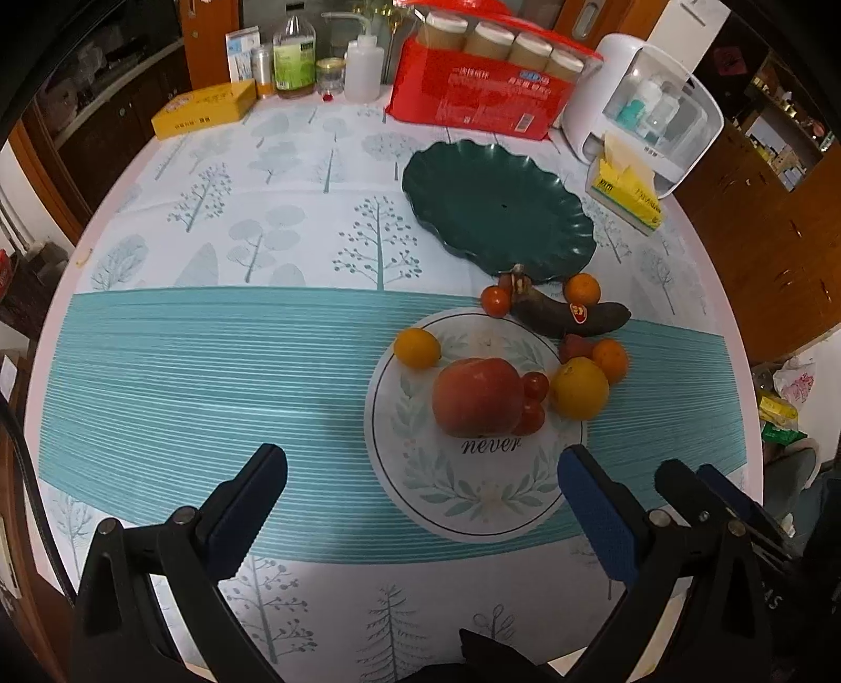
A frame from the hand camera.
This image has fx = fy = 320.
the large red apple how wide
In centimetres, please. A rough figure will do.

Looks like 6 cm.

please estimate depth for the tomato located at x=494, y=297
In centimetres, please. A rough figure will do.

The depth is 28 cm.

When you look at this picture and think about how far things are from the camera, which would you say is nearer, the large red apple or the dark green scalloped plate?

That would be the large red apple.

